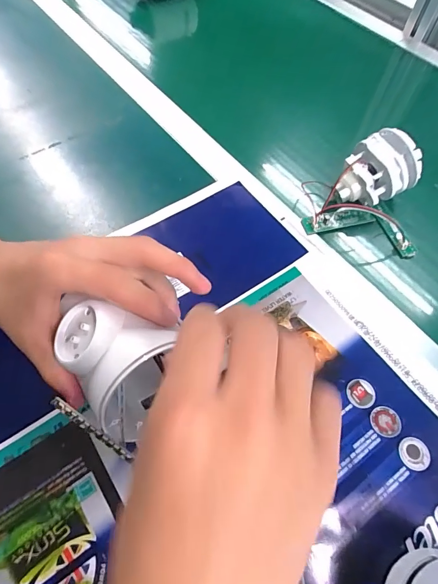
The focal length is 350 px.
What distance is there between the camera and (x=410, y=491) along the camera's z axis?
9.96 inches

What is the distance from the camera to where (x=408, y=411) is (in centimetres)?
27.9

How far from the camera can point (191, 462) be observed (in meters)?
0.107

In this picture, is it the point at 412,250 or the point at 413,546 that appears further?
the point at 412,250

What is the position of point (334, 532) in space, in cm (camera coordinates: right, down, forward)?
(8.0, 16.8, 24.2)

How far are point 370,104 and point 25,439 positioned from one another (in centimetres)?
80.8

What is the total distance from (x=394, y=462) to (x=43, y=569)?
0.256 meters

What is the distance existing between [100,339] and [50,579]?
17.0 cm

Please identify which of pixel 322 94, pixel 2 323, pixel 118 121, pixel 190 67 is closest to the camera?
pixel 2 323

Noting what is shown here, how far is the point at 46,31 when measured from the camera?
59.5 centimetres

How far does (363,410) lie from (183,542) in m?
0.220

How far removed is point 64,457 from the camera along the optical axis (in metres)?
0.266

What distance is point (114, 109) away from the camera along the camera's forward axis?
50.1 centimetres

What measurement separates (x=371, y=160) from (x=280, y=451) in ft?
1.108

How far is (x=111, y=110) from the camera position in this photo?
0.503 meters

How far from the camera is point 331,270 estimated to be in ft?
1.131

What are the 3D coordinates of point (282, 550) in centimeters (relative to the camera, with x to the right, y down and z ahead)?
(2.1, 8.5, 11.4)

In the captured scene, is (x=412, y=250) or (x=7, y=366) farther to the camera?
(x=412, y=250)

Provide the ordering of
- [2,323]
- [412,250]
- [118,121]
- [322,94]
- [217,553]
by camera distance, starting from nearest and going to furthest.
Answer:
[217,553]
[2,323]
[412,250]
[118,121]
[322,94]

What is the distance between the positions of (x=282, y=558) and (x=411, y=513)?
18.9 centimetres

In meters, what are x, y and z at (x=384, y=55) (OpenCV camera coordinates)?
(0.282, -0.404, 0.592)

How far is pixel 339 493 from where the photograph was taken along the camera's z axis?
0.821 feet

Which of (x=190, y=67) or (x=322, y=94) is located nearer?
(x=322, y=94)
